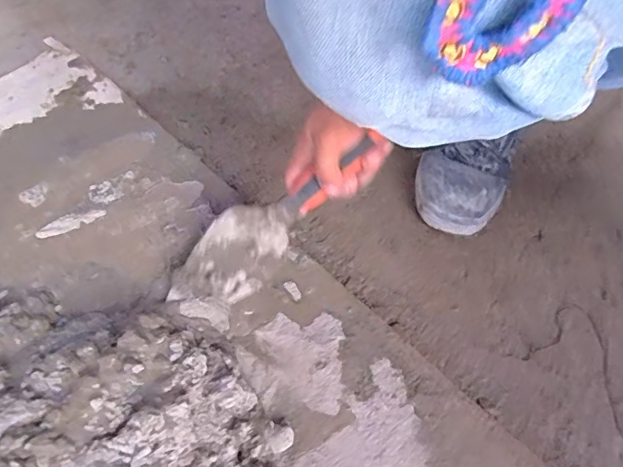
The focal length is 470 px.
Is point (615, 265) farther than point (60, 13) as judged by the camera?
No

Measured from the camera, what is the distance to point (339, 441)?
18.26 inches

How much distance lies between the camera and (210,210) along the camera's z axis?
60.7cm

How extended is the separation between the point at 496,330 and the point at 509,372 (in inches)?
1.80

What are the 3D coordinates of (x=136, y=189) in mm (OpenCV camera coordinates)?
(-231, -58, 621)

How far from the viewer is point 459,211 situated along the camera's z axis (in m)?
0.543

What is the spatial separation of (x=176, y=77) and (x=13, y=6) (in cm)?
37.9

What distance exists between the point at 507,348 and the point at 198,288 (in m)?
0.344

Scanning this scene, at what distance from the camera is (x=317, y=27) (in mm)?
164

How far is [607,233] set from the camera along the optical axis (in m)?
0.585

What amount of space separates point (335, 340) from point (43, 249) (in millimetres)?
370

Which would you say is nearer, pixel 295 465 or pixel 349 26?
pixel 349 26

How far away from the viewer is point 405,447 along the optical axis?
460mm

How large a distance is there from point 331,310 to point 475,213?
0.200 m

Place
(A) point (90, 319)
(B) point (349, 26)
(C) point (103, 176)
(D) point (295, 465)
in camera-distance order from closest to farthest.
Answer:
(B) point (349, 26), (D) point (295, 465), (A) point (90, 319), (C) point (103, 176)

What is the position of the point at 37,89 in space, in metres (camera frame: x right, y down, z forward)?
(-0.424, -0.221, 0.724)

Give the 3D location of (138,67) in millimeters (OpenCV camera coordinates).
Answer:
(-280, -269, 765)

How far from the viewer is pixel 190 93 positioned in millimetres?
727

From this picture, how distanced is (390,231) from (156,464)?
361 millimetres

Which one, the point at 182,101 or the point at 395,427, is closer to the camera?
the point at 395,427

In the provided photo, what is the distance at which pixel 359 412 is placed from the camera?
0.477 meters

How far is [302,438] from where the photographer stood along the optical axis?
46.4 centimetres

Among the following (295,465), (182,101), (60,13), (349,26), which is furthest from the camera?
(60,13)
